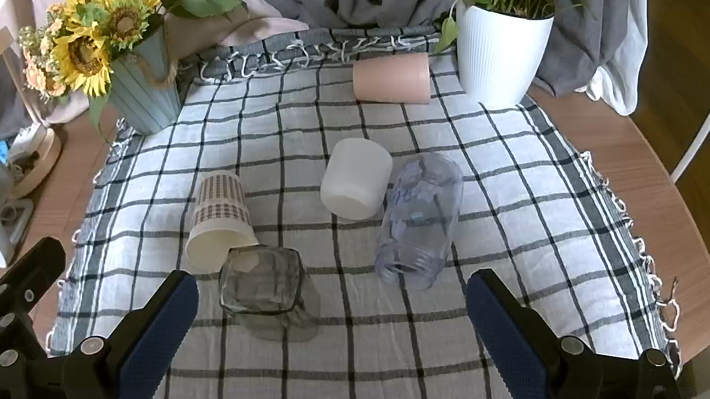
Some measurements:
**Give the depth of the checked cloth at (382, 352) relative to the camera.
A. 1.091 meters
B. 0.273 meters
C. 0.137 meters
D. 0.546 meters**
B. 0.273 meters

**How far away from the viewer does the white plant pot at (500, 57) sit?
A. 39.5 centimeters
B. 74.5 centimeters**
A. 39.5 centimeters

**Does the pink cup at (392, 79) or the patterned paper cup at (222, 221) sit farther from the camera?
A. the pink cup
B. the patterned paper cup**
A. the pink cup

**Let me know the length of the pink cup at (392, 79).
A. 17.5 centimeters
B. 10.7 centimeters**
B. 10.7 centimeters

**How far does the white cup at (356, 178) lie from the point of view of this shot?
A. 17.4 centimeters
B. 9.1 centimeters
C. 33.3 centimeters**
C. 33.3 centimeters

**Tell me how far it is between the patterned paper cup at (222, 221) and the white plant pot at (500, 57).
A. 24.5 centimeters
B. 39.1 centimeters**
B. 39.1 centimeters

